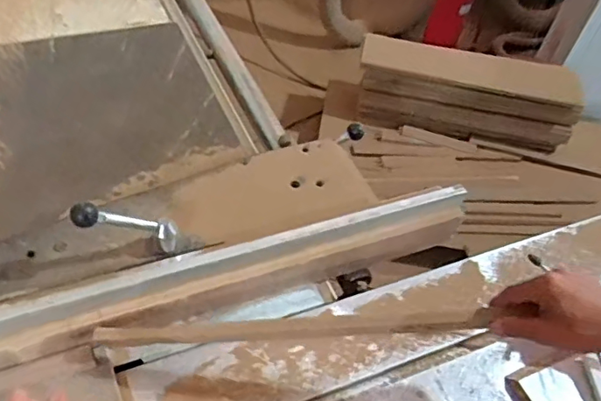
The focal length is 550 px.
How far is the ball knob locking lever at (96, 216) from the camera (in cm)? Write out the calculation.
Endpoints: (70, 208), (177, 240)
Real size ~ 13.5 cm
Size in pixels = sqrt((177 - 70)**2 + (240 - 208)**2) = 112 px
Depth = focal length * real size / size in pixels = 550 * 13.5 / 112 = 66.3 cm
